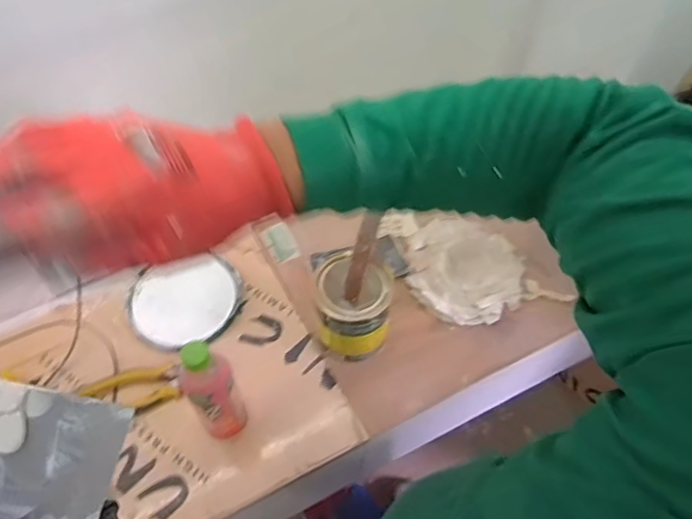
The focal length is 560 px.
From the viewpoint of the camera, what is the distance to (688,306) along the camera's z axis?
23.4 cm

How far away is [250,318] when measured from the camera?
0.848 m

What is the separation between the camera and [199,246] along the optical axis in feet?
0.976

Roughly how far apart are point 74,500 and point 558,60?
2.892ft

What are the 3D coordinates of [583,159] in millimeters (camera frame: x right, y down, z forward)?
(137, -58, 334)

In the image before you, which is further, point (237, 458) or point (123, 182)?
point (237, 458)

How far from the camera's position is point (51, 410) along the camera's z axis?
1.067ft

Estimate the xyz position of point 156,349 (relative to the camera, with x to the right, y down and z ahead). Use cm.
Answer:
(-28.5, 13.4, 81.6)

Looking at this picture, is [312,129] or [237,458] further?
[237,458]

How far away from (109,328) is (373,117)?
0.636 metres

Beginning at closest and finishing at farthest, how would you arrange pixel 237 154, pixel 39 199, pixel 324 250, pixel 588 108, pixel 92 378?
pixel 39 199 → pixel 237 154 → pixel 588 108 → pixel 92 378 → pixel 324 250

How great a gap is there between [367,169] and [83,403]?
0.221m

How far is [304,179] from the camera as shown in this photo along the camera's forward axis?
12.84 inches

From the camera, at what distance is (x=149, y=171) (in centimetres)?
26.1

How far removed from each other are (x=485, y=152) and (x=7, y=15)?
2.038 feet

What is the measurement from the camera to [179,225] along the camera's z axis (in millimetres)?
282

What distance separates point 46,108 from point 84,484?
0.550 meters

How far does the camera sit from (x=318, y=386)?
0.792m

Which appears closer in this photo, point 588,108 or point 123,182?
point 123,182

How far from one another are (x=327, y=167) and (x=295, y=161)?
0.019 m

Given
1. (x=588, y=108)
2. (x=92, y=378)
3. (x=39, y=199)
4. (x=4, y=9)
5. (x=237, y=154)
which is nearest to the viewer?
(x=39, y=199)

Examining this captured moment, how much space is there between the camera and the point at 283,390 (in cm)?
79.0

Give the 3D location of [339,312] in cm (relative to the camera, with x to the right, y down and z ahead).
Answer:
(-1.0, 6.7, 71.9)
